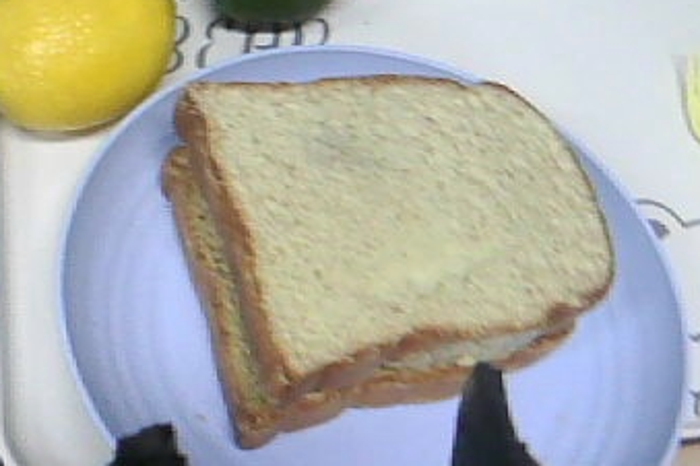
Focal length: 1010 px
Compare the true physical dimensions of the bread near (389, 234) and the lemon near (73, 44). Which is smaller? the lemon
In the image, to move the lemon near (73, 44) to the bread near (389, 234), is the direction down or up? down
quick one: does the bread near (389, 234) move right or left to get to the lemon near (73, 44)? left
